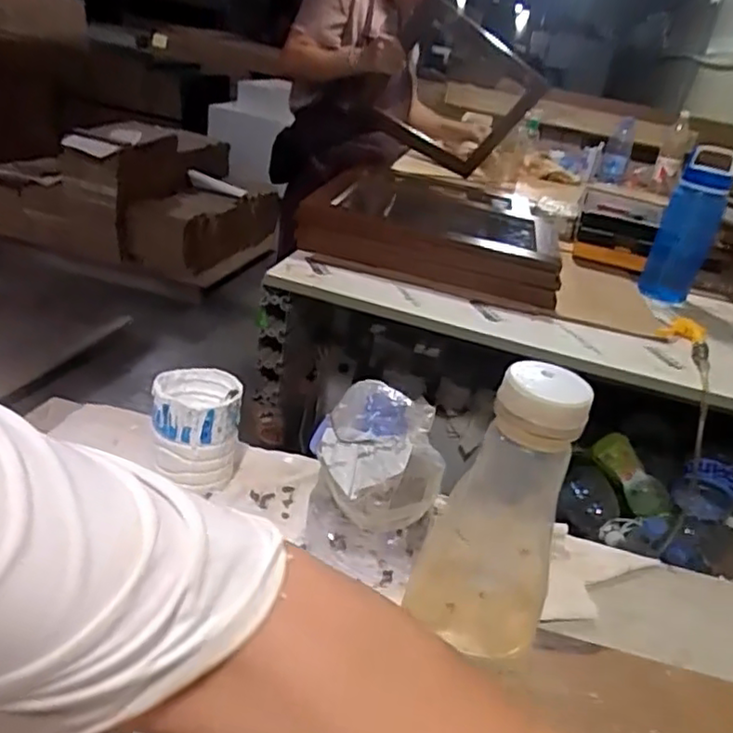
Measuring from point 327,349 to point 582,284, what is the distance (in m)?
0.61

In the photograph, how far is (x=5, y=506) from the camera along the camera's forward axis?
0.17m

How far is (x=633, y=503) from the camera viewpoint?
1150mm

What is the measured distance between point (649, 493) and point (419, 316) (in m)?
0.52

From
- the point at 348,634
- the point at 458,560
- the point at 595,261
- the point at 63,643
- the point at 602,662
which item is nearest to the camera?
the point at 63,643

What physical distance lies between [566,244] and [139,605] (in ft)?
5.08

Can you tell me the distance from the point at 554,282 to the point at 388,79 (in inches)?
42.41

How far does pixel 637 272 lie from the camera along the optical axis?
4.947ft

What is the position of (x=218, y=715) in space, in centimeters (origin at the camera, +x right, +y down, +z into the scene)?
(-4.9, 11.7, 21.4)

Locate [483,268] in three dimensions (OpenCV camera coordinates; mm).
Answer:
(213, -176, 1201)

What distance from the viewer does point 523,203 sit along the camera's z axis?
77.11 inches

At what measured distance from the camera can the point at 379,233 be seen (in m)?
1.21

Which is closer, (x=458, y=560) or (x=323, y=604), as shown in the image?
(x=323, y=604)

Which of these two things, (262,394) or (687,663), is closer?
(687,663)

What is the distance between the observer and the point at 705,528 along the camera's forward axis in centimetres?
114.4

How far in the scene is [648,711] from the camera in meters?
0.40

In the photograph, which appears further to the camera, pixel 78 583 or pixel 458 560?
pixel 458 560

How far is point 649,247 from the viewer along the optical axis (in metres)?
1.43

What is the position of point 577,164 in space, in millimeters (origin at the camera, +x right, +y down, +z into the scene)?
(787, -745, 2483)

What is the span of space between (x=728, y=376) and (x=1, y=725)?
1.11 meters

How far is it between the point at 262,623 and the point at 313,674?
0.95 inches

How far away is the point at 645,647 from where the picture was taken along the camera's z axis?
0.46 meters

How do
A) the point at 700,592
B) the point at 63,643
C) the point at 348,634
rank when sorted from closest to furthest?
the point at 63,643, the point at 348,634, the point at 700,592
